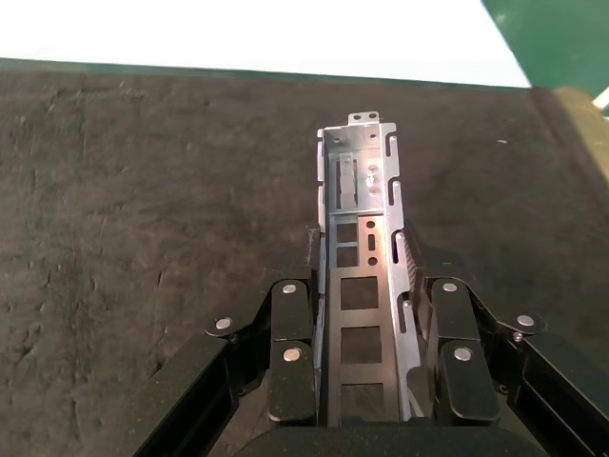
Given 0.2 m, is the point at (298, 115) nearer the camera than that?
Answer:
no
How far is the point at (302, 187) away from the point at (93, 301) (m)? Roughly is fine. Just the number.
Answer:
0.11
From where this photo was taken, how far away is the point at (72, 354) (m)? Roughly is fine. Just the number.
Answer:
0.17
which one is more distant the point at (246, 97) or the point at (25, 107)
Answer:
point at (246, 97)
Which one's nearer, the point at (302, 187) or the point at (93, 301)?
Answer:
point at (93, 301)
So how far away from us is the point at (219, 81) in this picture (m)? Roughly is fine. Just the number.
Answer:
0.25
